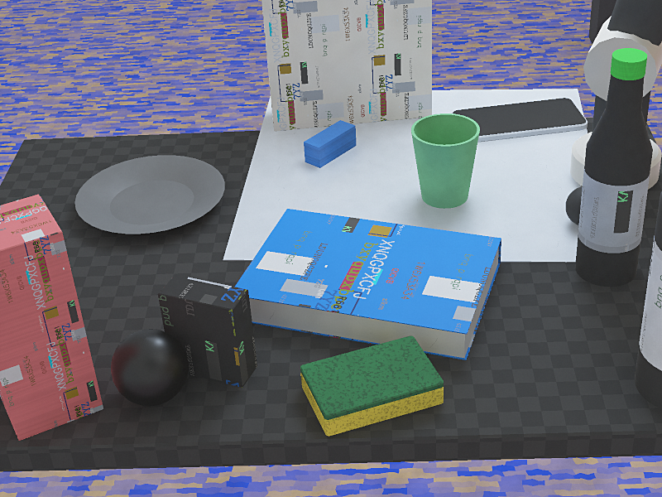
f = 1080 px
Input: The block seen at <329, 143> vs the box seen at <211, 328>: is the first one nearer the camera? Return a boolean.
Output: False
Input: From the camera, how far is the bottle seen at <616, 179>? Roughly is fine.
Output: Roughly 99 centimeters from the viewpoint.
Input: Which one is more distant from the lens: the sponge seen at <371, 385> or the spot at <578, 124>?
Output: The spot at <578, 124>.
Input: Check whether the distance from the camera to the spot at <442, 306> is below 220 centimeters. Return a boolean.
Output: True
